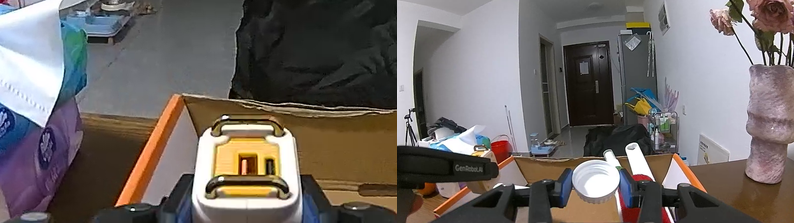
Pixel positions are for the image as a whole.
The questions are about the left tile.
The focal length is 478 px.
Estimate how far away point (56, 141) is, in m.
0.32
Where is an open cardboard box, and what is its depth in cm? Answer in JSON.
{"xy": [385, 147], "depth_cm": 32.6}
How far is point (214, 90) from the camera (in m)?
2.13
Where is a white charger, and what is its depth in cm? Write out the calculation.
Pixel: (245, 205)
Opposite edges: (192, 200), (301, 203)
Apparent size = sqrt((301 - 192)^2 + (203 - 200)^2) = 109 px
Actual size: about 2.9 cm
Depth = focal length * actual size / apparent size = 478 * 2.9 / 109 = 12.7 cm
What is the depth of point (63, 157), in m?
0.33
